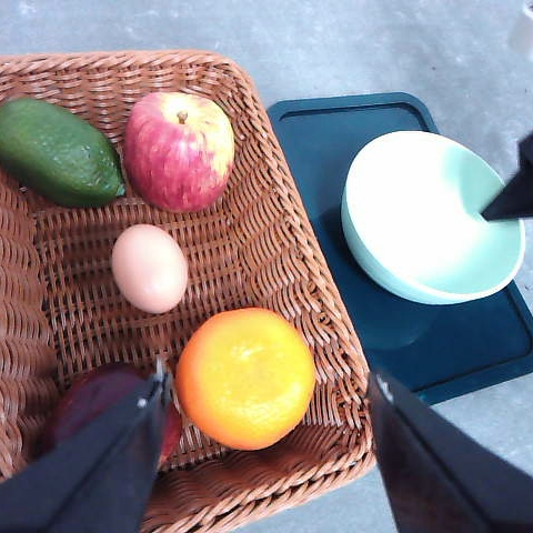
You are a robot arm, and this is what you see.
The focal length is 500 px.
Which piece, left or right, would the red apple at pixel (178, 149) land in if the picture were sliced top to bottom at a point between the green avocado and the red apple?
Right.
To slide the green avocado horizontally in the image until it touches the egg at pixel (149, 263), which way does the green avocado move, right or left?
Right.
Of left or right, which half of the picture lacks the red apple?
Right.
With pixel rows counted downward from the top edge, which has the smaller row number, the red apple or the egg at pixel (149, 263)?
The red apple.
